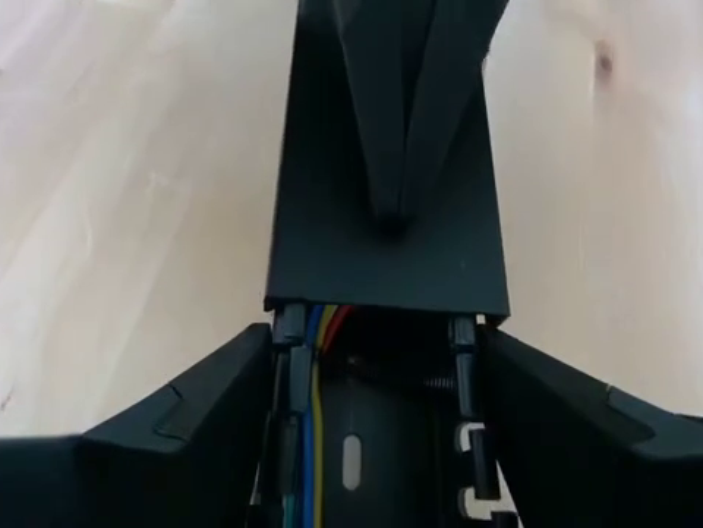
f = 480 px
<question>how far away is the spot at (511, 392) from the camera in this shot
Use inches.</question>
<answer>~3.4 inches.</answer>
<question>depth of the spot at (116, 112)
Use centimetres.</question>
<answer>~16.3 centimetres.</answer>
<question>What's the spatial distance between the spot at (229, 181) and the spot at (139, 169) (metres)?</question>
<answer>~0.030 metres.</answer>
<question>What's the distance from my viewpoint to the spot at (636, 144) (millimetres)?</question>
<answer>~186 millimetres.</answer>
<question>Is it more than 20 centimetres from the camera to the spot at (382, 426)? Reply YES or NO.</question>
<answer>NO.</answer>
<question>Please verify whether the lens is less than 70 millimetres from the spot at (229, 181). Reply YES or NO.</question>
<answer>NO.</answer>
